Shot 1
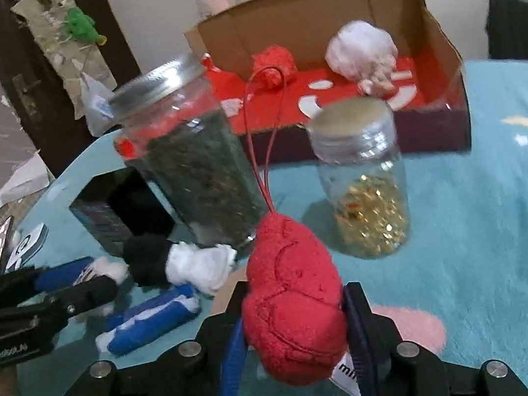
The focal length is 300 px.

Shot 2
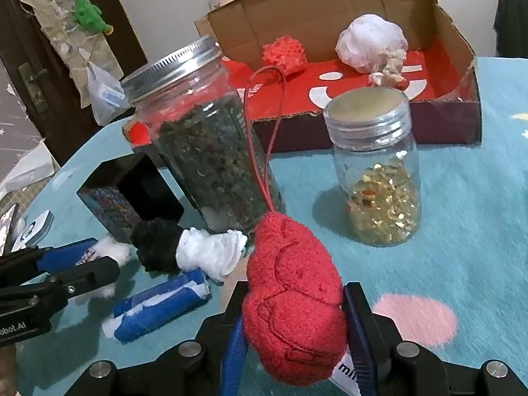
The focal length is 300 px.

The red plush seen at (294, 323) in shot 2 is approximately 3.6 cm in width.
